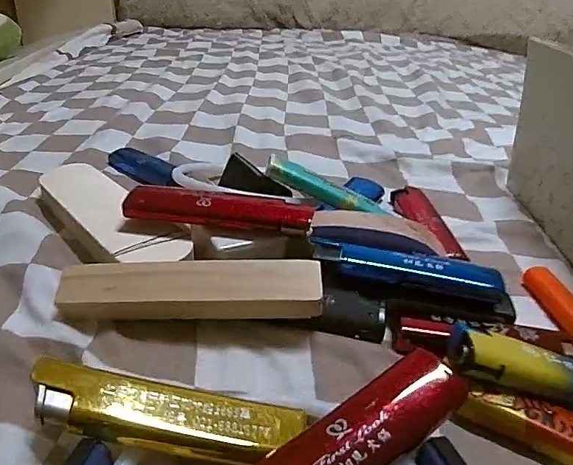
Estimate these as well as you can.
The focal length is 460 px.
Depth reading at the point at (241, 317)? Round it.
Answer: 15 cm
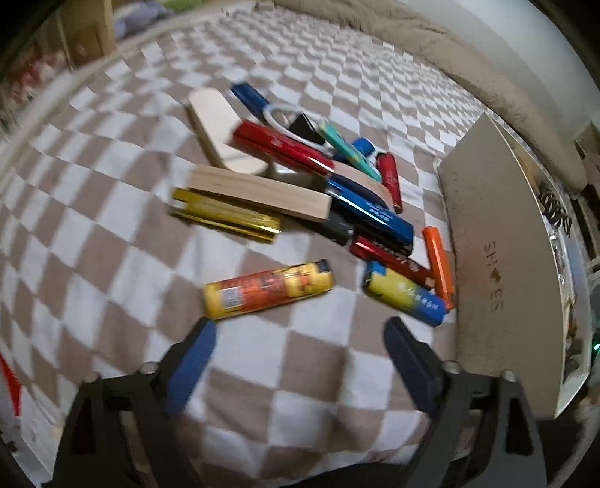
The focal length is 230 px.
Depth reading at the point at (480, 244)? Round it.
Answer: 17 cm
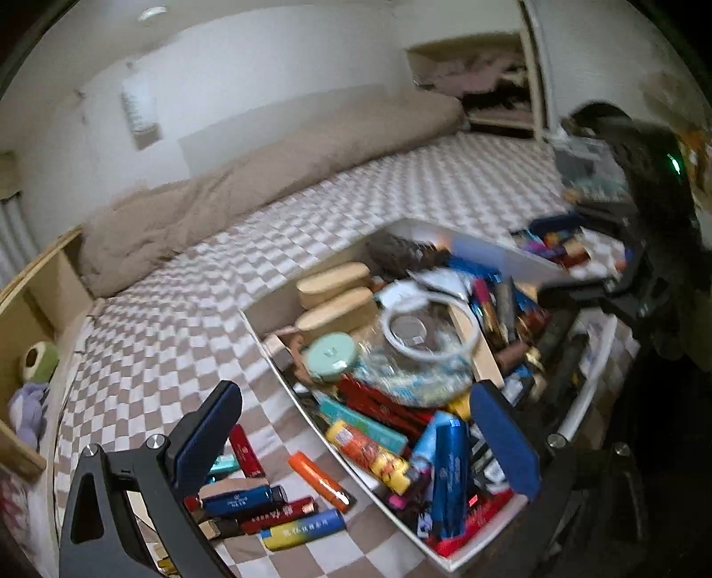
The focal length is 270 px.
Depth reading at the point at (297, 93)? Round it.
Answer: 102 cm
